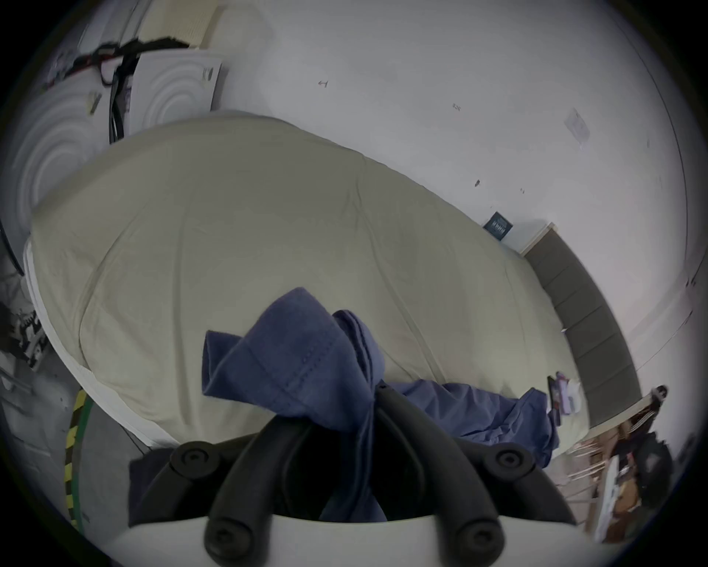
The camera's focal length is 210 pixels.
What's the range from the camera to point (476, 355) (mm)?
348 mm
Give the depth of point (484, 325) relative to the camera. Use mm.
420 mm
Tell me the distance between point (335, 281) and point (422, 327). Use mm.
162 mm
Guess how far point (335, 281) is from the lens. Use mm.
313 mm
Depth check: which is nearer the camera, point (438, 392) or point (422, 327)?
point (438, 392)
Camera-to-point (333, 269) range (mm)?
326 mm
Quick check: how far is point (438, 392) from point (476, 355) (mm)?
158 mm
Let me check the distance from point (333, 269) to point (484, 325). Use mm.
368 mm
